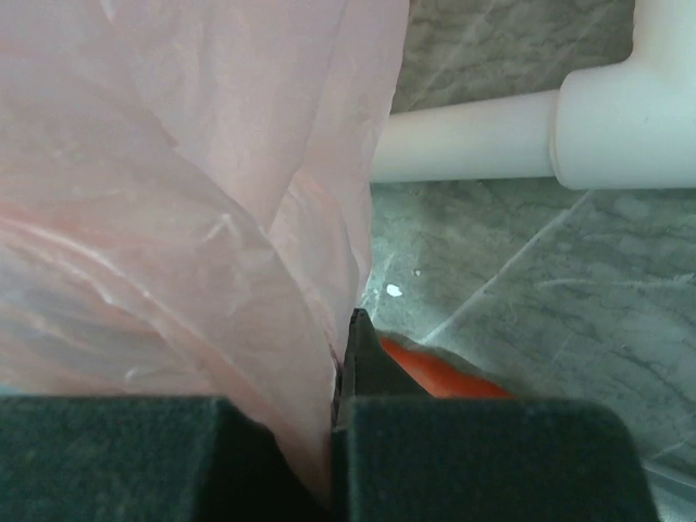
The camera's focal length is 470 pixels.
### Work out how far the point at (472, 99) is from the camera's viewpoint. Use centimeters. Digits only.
17.6

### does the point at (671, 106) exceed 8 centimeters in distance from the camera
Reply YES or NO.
YES

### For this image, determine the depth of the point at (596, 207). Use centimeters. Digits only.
14.9

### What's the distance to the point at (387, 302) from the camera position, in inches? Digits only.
8.3

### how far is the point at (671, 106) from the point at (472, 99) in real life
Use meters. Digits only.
0.079

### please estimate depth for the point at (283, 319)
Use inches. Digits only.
3.2

